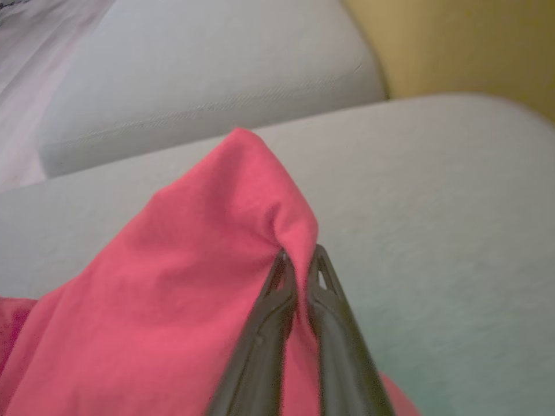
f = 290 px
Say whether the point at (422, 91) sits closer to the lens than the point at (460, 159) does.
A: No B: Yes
A
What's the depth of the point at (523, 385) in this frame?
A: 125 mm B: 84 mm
A
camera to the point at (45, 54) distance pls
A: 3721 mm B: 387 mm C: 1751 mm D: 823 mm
C
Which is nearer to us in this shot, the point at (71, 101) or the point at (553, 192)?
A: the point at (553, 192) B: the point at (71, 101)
A
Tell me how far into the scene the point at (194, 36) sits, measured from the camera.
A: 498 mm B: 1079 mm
A
